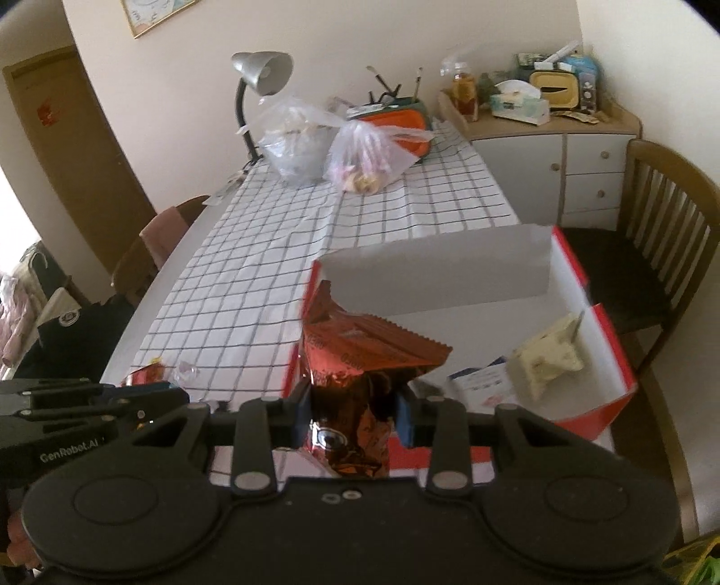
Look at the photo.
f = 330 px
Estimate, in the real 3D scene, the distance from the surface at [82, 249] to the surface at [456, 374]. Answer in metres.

2.422 m

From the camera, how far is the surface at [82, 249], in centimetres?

169.5 cm

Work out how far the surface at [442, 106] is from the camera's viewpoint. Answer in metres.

0.889 m

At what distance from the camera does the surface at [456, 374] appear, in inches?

13.1 in

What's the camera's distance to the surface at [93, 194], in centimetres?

179.5 cm

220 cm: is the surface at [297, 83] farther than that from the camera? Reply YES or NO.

NO

